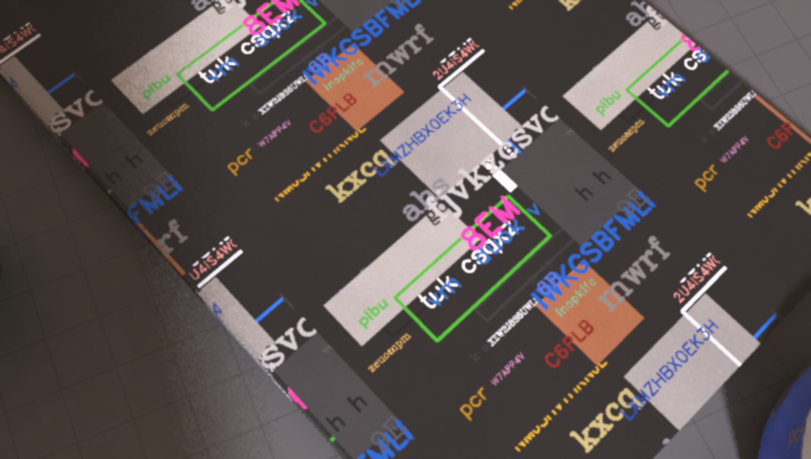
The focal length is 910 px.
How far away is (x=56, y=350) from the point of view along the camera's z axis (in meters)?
0.239

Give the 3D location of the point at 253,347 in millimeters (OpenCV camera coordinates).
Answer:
(-38, 29, 225)

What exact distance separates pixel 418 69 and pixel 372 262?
5.9cm

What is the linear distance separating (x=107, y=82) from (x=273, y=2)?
5.2cm

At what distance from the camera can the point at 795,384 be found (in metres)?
0.228

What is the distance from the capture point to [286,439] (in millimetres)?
232

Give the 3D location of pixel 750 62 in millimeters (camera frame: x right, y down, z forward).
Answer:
(105, -51, 275)

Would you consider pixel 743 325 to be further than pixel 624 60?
No

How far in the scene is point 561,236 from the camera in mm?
237

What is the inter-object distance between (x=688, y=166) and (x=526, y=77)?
0.050 metres

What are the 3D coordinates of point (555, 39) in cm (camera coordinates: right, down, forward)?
(4.3, -5.4, 25.8)

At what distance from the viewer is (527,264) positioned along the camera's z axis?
9.20 inches

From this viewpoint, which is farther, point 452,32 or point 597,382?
point 452,32

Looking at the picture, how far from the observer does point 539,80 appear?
253 millimetres

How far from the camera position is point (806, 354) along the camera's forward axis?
243 millimetres

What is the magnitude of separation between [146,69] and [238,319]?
78 millimetres

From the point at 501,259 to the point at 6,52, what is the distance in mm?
149

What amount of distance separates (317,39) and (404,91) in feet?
0.096

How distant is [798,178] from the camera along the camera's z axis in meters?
0.244

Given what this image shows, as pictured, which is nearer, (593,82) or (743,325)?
(743,325)

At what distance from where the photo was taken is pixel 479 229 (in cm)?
23.7
